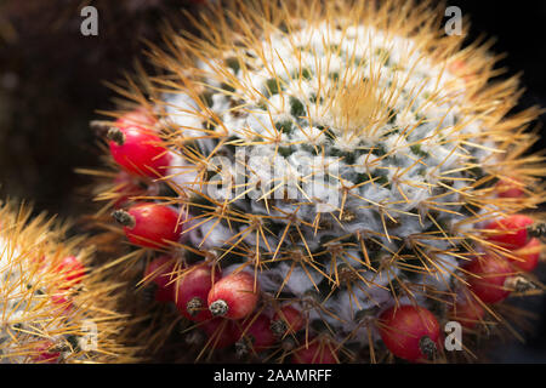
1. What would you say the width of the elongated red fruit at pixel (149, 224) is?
0.008 m
